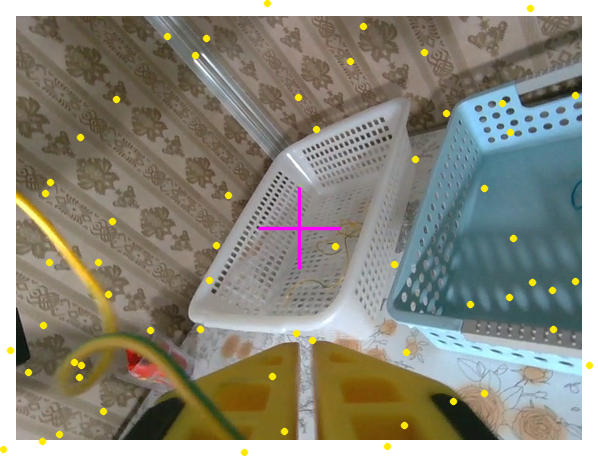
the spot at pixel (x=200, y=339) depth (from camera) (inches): 23.3
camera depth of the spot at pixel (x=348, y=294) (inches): 11.6
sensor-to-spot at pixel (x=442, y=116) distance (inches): 22.8
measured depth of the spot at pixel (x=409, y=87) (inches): 22.3
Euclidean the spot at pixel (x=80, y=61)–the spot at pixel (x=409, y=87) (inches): 22.4
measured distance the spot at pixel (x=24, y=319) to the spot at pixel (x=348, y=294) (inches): 21.6
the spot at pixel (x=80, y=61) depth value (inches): 23.5
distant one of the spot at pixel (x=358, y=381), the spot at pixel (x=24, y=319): spot at pixel (x=24, y=319)
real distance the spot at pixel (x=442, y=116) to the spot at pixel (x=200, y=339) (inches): 22.1
